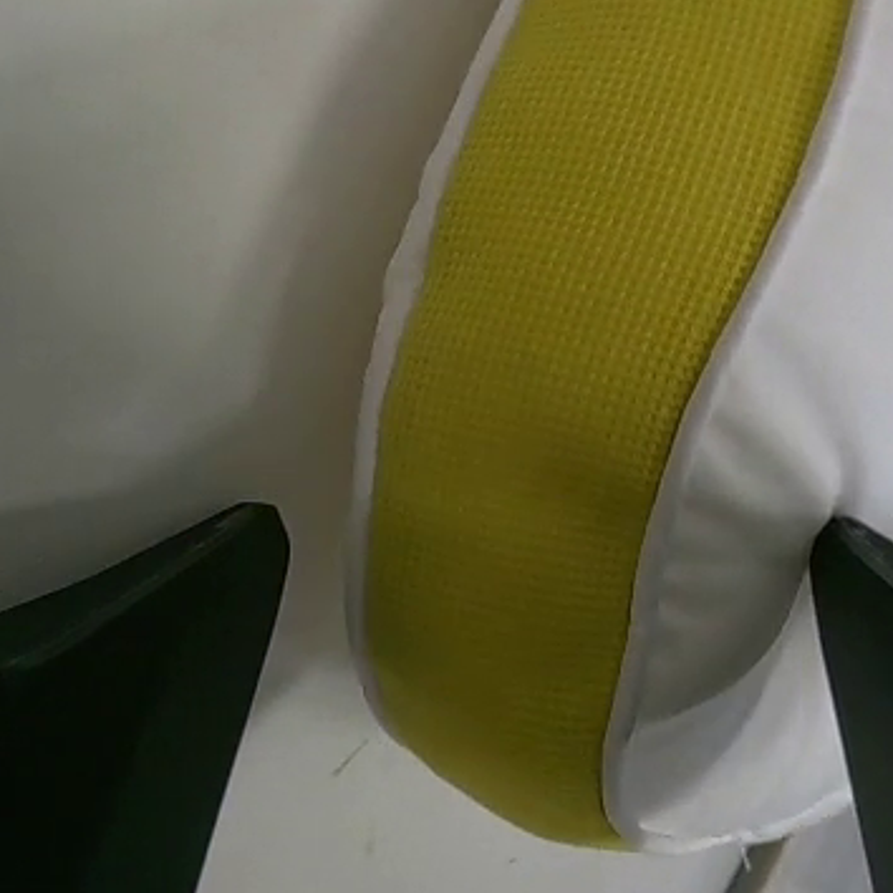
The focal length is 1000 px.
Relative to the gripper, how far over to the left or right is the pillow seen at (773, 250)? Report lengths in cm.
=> 3cm right.
